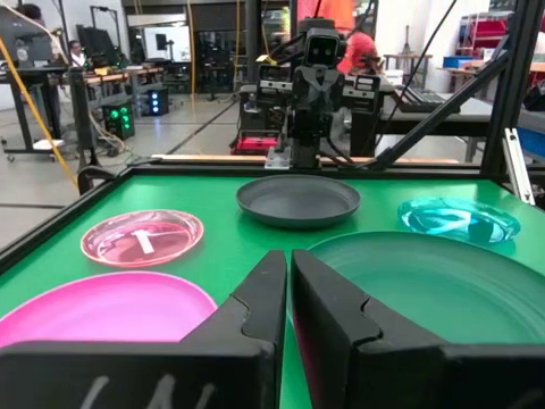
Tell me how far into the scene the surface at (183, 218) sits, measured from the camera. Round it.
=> The camera is 0.54 m from the surface at (183, 218).
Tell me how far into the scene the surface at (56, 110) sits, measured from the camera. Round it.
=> The camera is 3.96 m from the surface at (56, 110).
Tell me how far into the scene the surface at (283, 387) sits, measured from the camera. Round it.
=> The camera is 0.28 m from the surface at (283, 387).
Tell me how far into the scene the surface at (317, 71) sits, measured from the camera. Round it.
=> The camera is 0.56 m from the surface at (317, 71).
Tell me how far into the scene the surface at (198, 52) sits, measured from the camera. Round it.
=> The camera is 4.87 m from the surface at (198, 52).
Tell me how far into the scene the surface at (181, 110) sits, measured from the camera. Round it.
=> The camera is 5.21 m from the surface at (181, 110).
